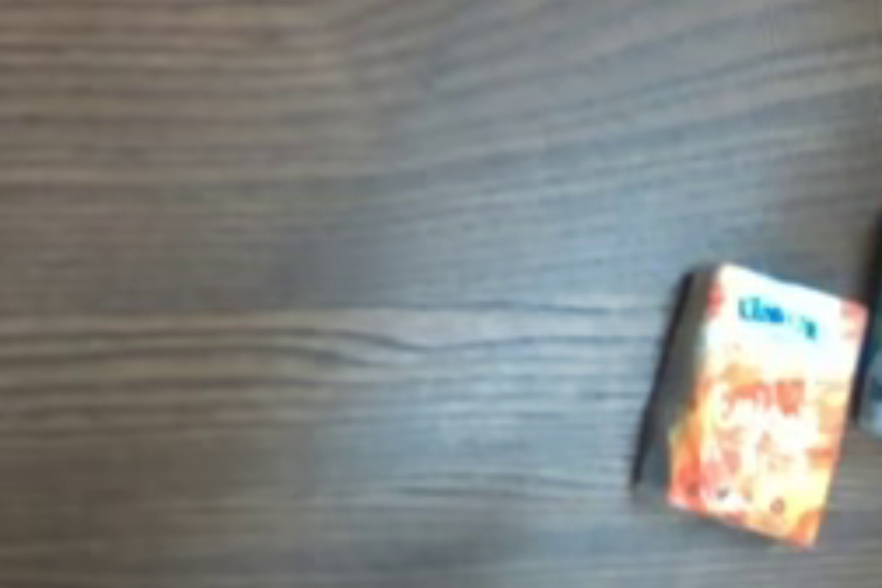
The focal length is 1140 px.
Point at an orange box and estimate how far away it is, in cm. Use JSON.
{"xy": [761, 372], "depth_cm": 33.6}
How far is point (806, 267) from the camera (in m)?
0.371
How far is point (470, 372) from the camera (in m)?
0.352
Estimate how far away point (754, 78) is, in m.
0.372
